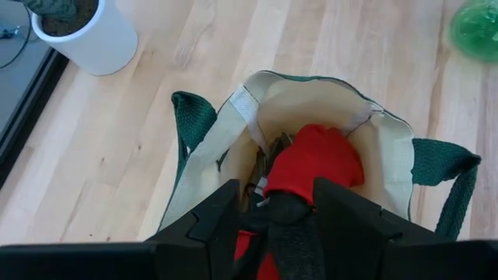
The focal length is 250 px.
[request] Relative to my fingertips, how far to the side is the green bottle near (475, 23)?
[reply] Looks like 232 millimetres right.
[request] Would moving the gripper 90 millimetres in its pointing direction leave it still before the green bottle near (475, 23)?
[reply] yep
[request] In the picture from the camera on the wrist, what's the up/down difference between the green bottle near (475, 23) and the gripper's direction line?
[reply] Nudge it 84 millimetres up.
